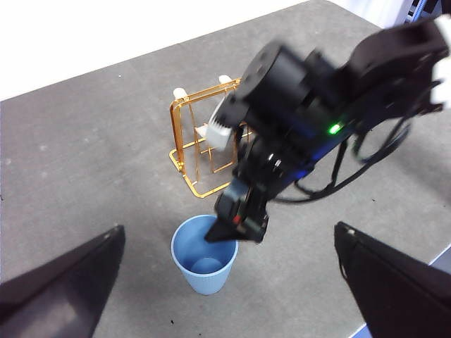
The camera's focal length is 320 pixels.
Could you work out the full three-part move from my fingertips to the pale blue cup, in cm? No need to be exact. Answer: The displacement from the fingertips to the pale blue cup in the end-effector frame is 4 centimetres left, 24 centimetres down and 30 centimetres forward.
